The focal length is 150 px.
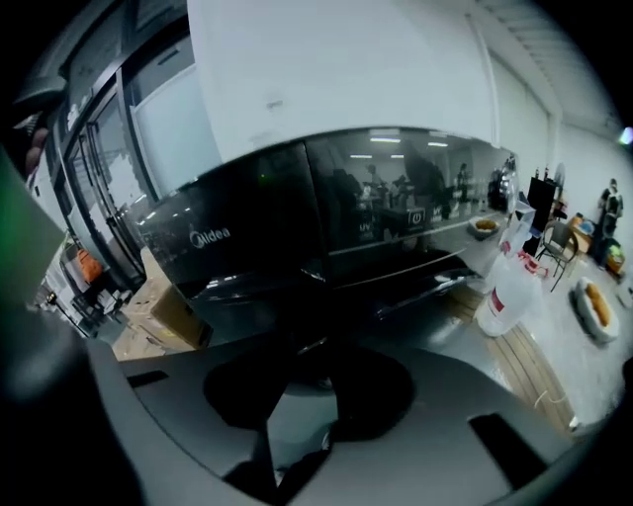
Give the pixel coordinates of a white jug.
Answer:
(504, 293)

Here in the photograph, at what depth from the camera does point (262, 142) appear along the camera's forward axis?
311mm

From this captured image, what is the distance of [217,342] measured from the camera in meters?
0.820

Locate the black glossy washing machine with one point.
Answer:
(256,216)

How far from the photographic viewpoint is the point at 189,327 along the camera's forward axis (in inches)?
27.72

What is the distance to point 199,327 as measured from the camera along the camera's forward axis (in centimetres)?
78.4

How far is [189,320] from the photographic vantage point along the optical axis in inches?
28.28
